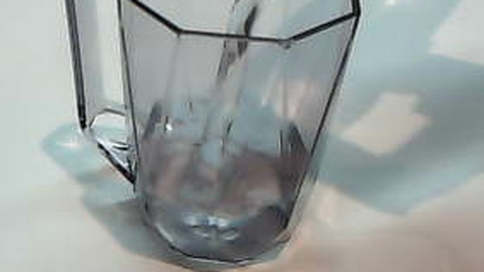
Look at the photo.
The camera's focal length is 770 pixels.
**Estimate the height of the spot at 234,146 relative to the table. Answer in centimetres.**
5.8

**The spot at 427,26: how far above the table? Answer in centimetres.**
0.0

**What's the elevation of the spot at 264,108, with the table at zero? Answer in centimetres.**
7.5

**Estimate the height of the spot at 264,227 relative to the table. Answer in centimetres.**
1.6

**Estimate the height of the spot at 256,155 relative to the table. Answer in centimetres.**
5.4

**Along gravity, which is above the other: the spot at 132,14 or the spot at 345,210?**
spot at 132,14

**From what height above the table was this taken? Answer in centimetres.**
22.1

